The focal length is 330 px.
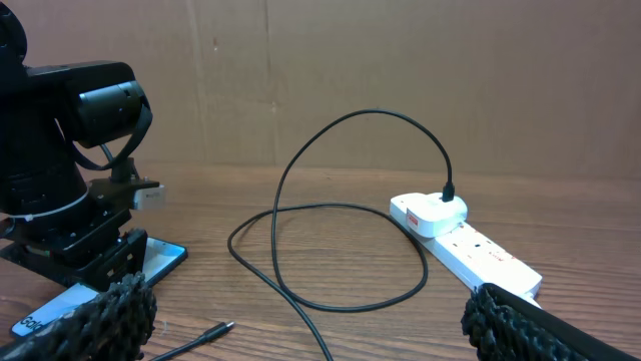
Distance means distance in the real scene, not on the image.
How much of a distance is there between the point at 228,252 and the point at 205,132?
325 mm

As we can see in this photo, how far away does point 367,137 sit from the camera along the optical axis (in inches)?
24.04

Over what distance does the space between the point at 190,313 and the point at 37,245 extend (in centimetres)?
14.4

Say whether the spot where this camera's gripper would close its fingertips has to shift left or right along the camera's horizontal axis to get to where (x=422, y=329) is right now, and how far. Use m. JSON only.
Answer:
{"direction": "right", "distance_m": 0.098}

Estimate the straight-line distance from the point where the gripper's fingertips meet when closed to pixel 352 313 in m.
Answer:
0.248

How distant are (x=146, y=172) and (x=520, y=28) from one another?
0.703 meters

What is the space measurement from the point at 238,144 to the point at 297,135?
12.4 cm

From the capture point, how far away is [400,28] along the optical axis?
526 millimetres

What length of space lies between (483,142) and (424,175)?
0.391 feet

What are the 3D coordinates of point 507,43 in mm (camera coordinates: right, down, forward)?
(302, -215, 513)

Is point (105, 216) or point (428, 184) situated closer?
point (105, 216)

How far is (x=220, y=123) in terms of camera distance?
2.099 ft

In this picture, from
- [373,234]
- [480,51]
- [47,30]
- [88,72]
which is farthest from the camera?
[47,30]

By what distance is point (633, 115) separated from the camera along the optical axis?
53.1 centimetres

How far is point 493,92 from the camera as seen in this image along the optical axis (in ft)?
1.792

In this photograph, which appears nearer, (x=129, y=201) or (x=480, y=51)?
(x=129, y=201)

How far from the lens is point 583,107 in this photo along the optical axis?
21.11 inches

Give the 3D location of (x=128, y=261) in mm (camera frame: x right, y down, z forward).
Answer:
(-184, 80, 315)

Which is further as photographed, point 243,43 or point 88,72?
point 243,43

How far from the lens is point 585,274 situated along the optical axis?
362mm

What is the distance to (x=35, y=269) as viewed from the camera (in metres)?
0.312

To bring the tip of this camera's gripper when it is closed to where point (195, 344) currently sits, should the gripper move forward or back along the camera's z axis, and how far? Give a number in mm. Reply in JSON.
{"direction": "forward", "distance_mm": 194}

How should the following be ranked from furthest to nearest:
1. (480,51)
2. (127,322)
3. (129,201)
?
1. (480,51)
2. (129,201)
3. (127,322)

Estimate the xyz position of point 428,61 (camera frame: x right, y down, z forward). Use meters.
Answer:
(0.185, -0.196, 0.540)

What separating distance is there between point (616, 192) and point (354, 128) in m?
0.446

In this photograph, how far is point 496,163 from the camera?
596mm

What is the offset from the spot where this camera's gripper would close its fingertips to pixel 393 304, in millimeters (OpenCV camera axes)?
(77, 92, 235)
